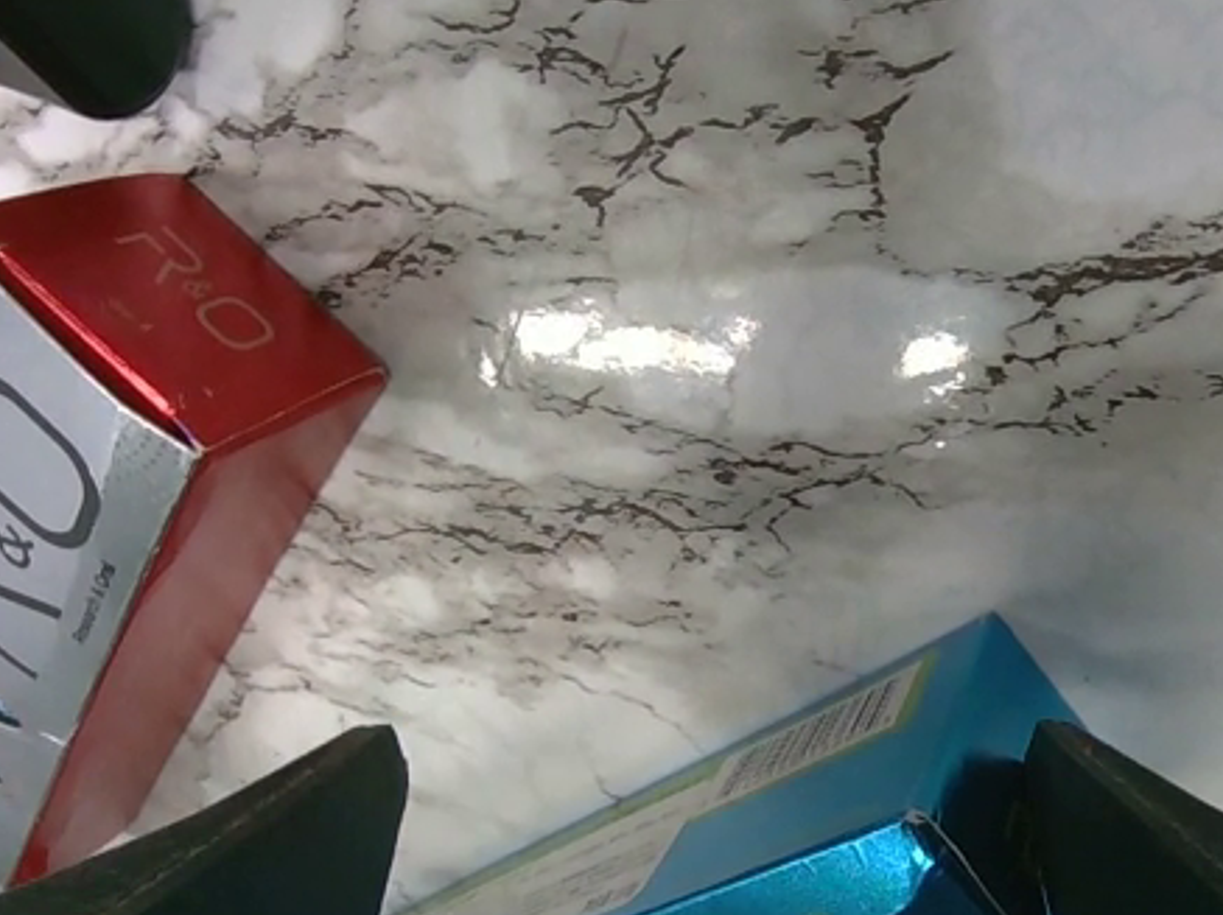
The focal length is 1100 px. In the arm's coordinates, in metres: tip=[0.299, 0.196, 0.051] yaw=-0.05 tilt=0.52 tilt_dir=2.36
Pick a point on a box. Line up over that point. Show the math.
Box: at (132, 409)
Where the gripper would land: (802, 618)
Offset right in the image ≈ -0.081 m
Offset up in the image ≈ 0.040 m
Image right, in the arm's axes = (cos(yaw), sin(yaw)) = (cos(-0.05), sin(-0.05)) = (0.999, -0.050)
Image up, in the arm's axes = (-sin(yaw), cos(yaw)) = (0.050, 0.999)
Move = offset right * image right + offset up * image up = -0.081 * (0.999, -0.050) + 0.040 * (0.050, 0.999) = (-0.079, 0.044) m
Target = tip + move = (0.299, 0.196) + (-0.079, 0.044) = (0.220, 0.240) m
Distance to move = sqrt((-0.079)^2 + 0.044^2) = 0.090 m
Lined up to begin with (within 0.02 m)? 0.090 >= 0.02, so no
